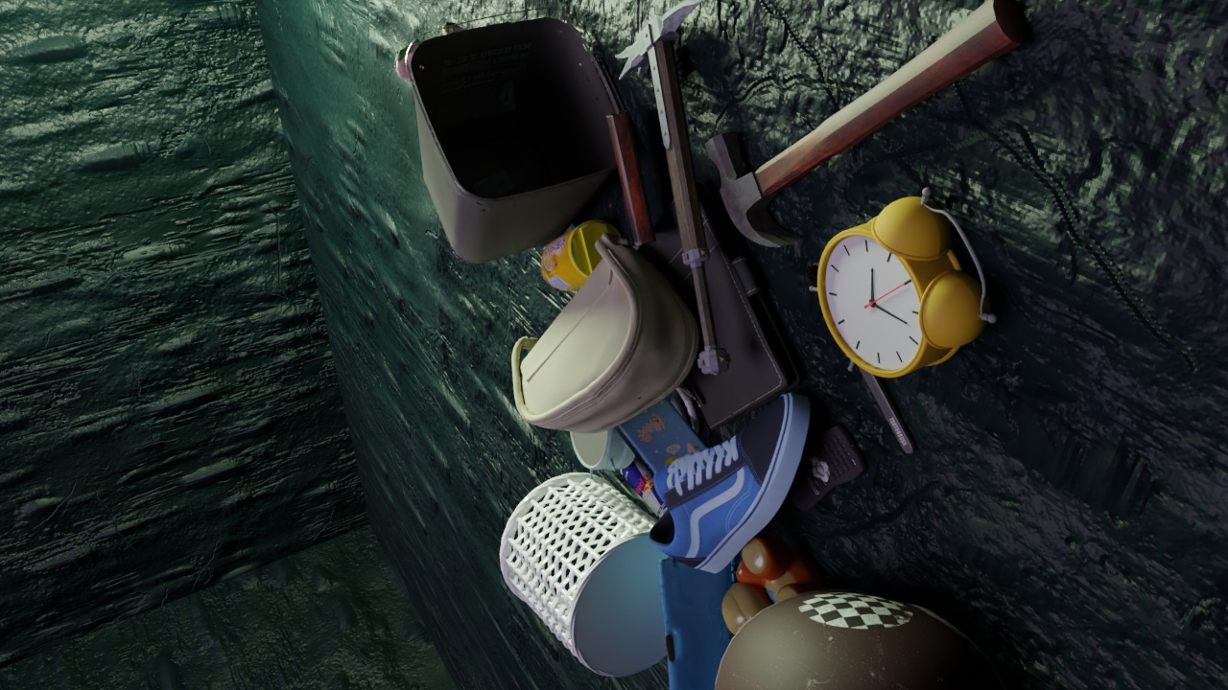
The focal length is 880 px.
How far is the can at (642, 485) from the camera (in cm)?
107.3
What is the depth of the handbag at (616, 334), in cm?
92.0
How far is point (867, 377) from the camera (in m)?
0.686
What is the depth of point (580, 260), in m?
0.975
